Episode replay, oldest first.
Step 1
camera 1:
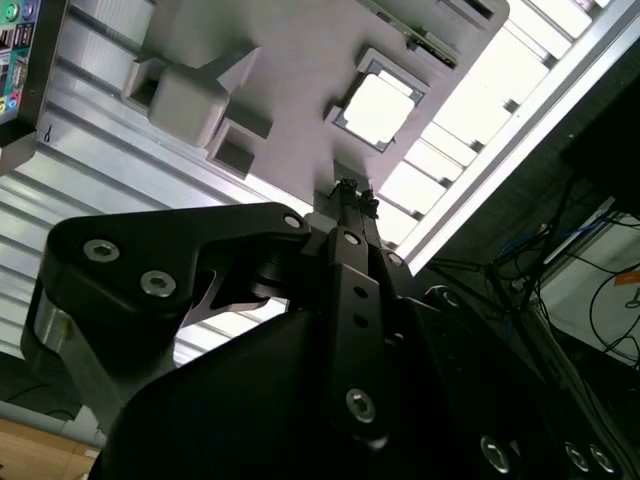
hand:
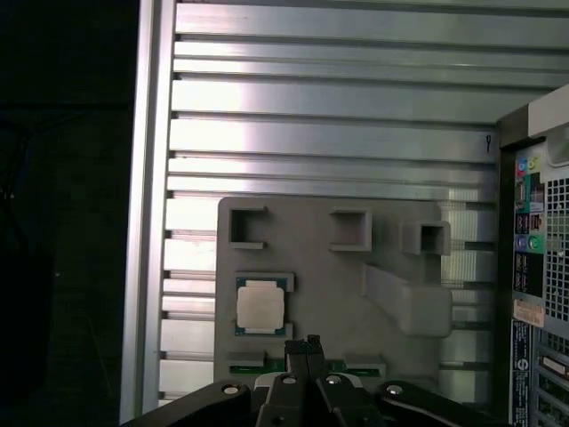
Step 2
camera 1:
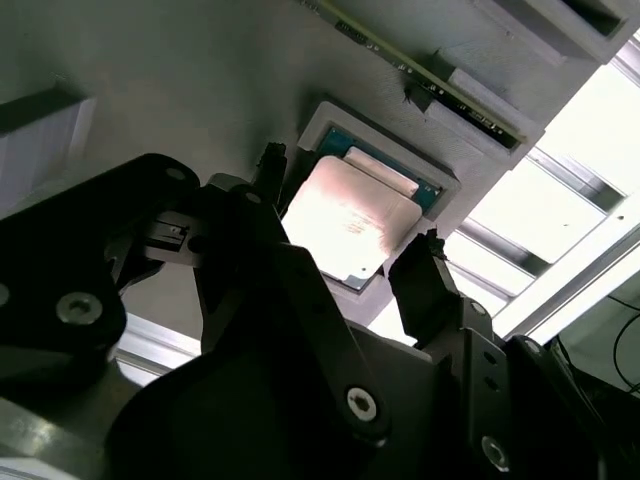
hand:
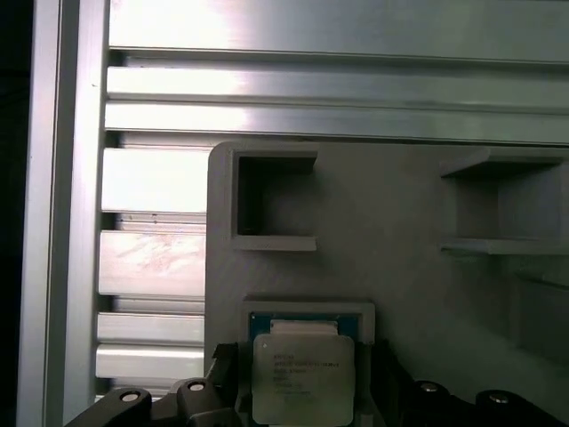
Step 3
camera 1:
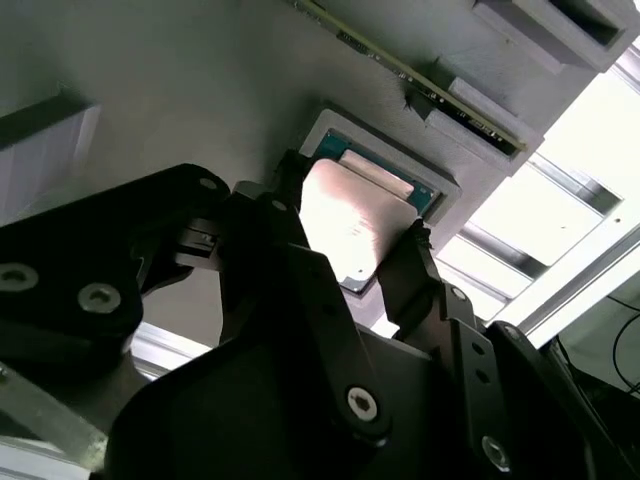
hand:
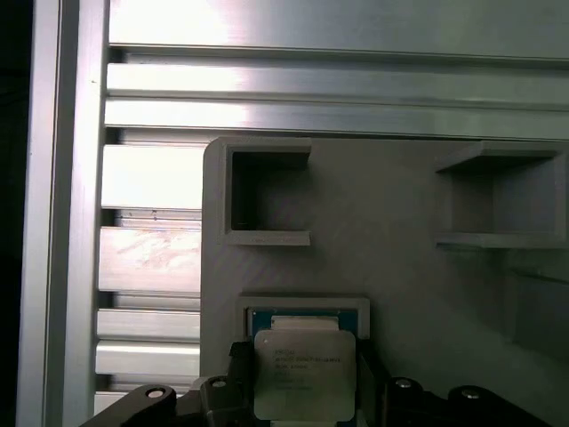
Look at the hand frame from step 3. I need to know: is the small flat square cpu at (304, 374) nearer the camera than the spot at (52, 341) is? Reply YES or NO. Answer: YES
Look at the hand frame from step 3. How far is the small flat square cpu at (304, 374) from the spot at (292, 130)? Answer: 111 millimeters
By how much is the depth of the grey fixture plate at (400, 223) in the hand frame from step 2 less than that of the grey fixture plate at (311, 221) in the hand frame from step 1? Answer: 181 millimeters
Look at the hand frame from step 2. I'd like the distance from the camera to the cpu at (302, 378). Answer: 145 millimeters
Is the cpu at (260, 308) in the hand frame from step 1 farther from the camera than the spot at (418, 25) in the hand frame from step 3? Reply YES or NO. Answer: YES
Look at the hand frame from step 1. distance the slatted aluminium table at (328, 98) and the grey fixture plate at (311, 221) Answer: 125 millimeters
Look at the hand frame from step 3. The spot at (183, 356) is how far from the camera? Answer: 170 millimeters
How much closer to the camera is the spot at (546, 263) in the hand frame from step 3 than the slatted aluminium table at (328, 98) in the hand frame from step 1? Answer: 189 millimeters
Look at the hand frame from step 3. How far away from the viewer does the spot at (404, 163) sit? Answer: 165 millimeters
